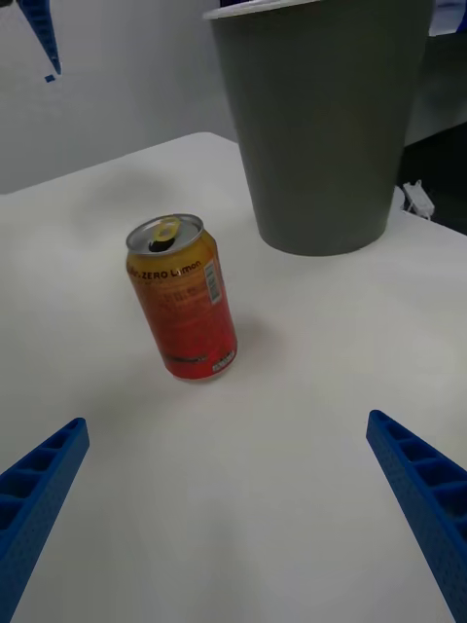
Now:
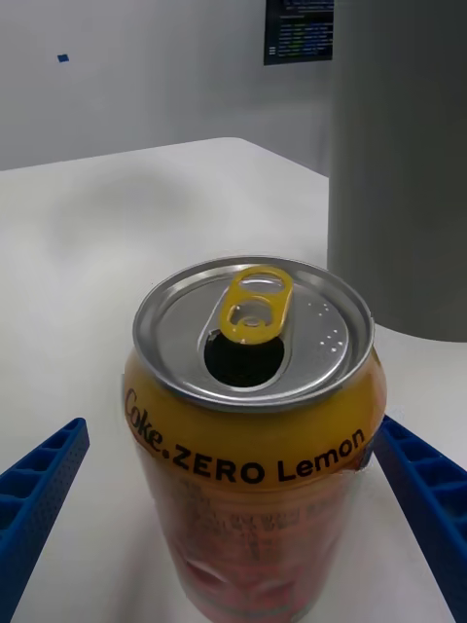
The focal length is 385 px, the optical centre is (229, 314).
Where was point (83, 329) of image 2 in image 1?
[105, 281]
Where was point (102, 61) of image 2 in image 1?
[84, 76]
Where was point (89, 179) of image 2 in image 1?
[92, 185]
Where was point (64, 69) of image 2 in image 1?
[53, 89]
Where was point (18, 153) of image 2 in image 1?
[25, 169]
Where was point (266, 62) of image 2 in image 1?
hidden
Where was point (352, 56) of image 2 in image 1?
[233, 97]
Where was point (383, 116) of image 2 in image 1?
[254, 128]
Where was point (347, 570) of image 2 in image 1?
[247, 360]
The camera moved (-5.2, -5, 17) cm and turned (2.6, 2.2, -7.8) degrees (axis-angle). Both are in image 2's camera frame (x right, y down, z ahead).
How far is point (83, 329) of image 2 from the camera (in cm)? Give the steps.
In image 1: (105, 281)
Lens distortion: small
Corrected for the turn = (105, 281) rotated by (-2.6, -2.2, 7.8) degrees = (94, 281)
Disparity in y = 281 - 329 = -48 px
Pixels from centre = 281 - 314 = -33 px
Depth = (focal length · move down - pixels from centre · move ahead) / disparity = (385 · (-5) - (-33) · 17) / (-48) = (-1925 - (-561)) / (-48) = -1364 / (-48) = 28.4 cm
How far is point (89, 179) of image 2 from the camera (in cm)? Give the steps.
In image 1: (92, 185)
Lens distortion: small
Corrected for the turn = (92, 185) rotated by (-2.6, -2.2, 7.8) degrees = (95, 184)
Disparity in x = 95 - 89 = 6 px, too small to triangulate
Estimated depth ≈ 57.9 cm
